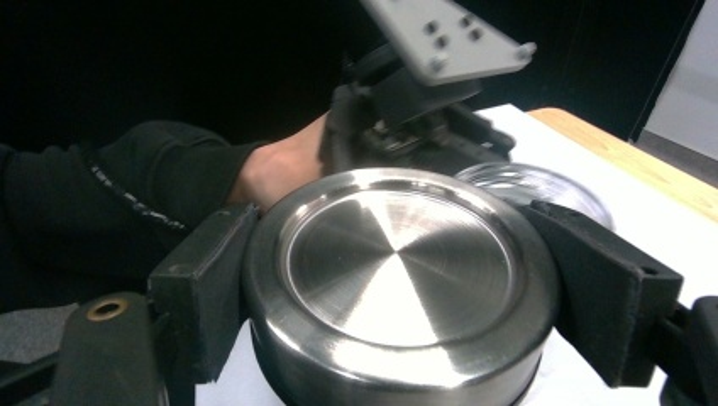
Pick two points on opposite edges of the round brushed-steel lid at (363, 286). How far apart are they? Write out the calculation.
Real size ≈ 6.3 cm
Edges: (244, 286), (556, 286)
Size in pixels = 556 − 244 = 312 px
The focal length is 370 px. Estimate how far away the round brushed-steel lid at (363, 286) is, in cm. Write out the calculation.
Distance from the camera = focal length × real size / size in pixels = 370 × 6.3 / 312 = 7.5 cm
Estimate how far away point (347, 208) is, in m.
0.090
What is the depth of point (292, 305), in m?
0.070
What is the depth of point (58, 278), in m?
0.289
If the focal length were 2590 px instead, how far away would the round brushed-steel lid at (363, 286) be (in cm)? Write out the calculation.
Distance from the camera = focal length × real size / size in pixels = 2590 × 6.3 / 312 = 52.3 cm
